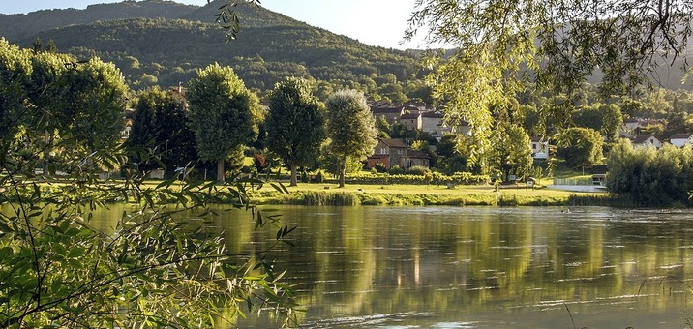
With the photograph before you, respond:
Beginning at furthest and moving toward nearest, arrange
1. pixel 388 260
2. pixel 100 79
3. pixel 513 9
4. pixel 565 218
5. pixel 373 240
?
1. pixel 100 79
2. pixel 565 218
3. pixel 373 240
4. pixel 388 260
5. pixel 513 9

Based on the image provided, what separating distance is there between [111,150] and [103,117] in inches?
5.3

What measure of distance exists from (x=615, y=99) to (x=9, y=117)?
5911 millimetres

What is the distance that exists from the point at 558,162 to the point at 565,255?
45097mm

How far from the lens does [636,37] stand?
699 cm

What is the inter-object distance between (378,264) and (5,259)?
628 inches

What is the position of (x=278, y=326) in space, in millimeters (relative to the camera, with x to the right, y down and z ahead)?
(-923, 2217, 11244)

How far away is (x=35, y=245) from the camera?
2719 mm

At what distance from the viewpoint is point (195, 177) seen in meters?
3.03

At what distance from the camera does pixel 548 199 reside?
45.1 metres

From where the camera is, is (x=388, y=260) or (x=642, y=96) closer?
(x=642, y=96)

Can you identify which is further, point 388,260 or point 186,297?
point 388,260

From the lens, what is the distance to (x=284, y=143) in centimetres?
5274

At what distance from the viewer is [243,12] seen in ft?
15.2

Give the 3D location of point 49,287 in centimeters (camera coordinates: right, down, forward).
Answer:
(-94, 39, 267)

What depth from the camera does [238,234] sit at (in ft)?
75.8

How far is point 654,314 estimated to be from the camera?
1201 cm

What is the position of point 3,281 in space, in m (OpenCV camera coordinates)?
(-1.06, 0.36, 2.61)

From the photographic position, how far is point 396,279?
16256mm

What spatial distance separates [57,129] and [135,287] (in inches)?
25.6

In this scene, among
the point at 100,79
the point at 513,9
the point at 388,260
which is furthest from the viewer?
the point at 100,79

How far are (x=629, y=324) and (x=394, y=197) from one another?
3296 centimetres

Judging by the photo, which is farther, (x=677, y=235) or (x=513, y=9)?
(x=677, y=235)
